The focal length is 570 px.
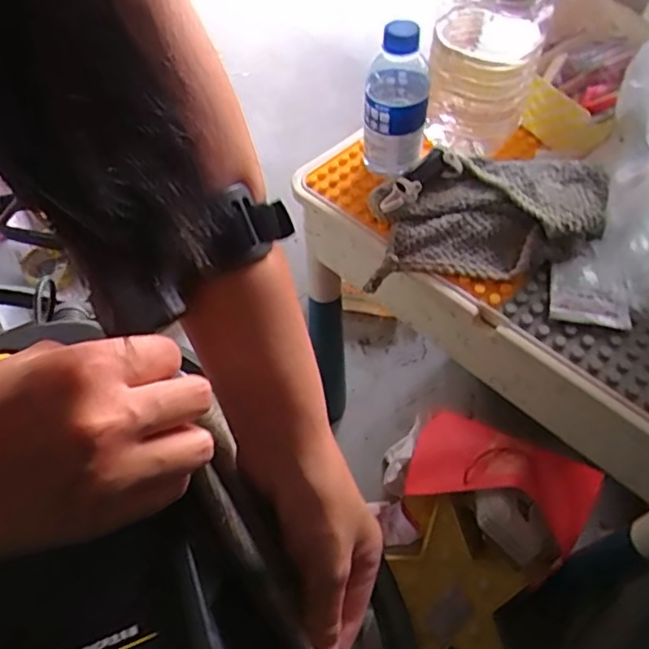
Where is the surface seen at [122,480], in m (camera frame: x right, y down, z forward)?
(-0.078, 0.060, 0.219)

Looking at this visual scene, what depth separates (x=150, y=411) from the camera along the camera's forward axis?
0.226 m

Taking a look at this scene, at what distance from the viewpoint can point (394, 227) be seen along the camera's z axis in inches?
21.08

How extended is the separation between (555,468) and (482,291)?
416 millimetres

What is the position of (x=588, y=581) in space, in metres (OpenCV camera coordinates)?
(0.300, 0.292, 0.649)

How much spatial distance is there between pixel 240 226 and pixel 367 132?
12.73 inches

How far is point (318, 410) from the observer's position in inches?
11.44

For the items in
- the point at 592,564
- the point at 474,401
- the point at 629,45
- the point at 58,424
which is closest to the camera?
the point at 58,424

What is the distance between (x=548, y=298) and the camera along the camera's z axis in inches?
19.56

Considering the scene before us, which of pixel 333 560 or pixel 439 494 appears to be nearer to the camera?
pixel 333 560

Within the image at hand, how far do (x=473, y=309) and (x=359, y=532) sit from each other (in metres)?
0.253

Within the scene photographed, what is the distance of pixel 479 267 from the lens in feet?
1.669

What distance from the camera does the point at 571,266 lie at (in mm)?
508

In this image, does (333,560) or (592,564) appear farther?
(592,564)

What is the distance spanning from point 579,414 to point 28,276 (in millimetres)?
995

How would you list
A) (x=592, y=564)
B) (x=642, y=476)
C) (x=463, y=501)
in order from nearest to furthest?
(x=642, y=476) < (x=592, y=564) < (x=463, y=501)

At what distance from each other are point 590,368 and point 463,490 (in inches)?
12.73

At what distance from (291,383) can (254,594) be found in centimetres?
11.3

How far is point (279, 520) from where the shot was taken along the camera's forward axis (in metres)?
0.300

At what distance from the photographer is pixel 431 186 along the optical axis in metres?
0.544

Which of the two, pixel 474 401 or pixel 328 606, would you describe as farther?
pixel 474 401

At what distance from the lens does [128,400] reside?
0.222m

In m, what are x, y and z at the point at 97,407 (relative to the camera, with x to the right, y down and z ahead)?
(-0.085, 0.031, 0.212)
